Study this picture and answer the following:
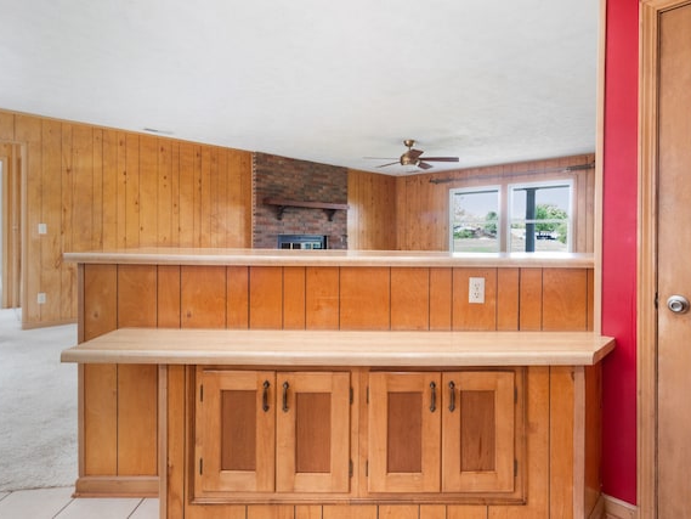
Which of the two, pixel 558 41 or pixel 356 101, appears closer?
pixel 558 41

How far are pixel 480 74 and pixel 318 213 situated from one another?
4.45 m

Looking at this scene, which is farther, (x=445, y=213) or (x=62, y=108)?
(x=445, y=213)

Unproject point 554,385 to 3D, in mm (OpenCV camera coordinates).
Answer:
(741, 449, 1535)

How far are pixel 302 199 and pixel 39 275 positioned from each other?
13.2 ft

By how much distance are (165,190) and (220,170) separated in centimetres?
94

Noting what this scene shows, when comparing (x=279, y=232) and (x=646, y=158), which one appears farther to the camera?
(x=279, y=232)

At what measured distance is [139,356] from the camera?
1.40m

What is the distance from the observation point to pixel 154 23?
2.71 m

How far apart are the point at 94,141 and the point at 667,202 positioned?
18.6ft

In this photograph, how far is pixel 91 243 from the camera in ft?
17.0

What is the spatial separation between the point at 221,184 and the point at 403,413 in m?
5.65

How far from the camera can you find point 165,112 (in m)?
4.62

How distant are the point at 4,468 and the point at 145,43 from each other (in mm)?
2727

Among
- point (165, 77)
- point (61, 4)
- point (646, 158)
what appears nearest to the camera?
point (646, 158)

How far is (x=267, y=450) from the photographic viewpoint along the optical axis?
4.92 ft

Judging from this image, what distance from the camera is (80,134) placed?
5.02 meters

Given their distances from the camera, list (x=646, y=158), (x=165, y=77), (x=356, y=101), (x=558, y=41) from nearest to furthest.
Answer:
(x=646, y=158)
(x=558, y=41)
(x=165, y=77)
(x=356, y=101)

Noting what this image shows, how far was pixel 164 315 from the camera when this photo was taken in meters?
1.78

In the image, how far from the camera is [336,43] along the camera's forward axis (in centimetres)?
300

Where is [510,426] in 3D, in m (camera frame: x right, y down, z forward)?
(0.59, 0.59, 1.53)

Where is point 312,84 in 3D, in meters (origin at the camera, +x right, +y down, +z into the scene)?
(-0.30, -1.58, 3.83)

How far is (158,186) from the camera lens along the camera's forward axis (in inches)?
227
